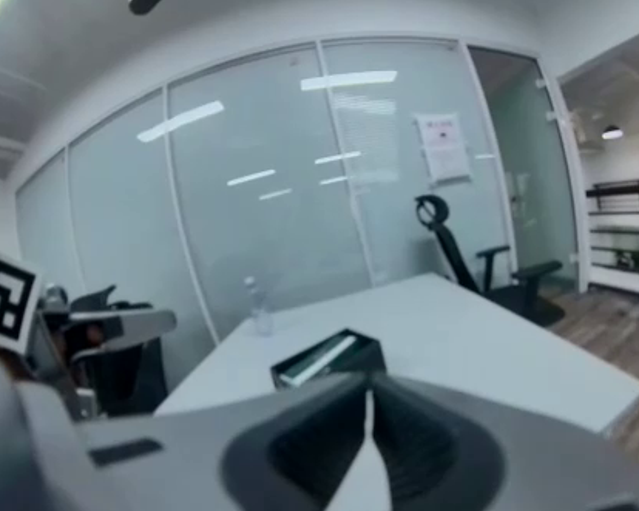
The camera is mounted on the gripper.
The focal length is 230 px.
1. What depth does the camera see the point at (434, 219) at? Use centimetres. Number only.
104.6
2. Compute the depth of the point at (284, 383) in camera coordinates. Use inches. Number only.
15.5
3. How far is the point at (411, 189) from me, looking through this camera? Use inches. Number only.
53.1
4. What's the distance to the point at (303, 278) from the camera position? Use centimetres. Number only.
143.4
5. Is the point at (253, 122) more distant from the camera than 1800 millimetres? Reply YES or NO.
NO.
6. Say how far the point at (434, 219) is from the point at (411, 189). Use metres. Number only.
0.388
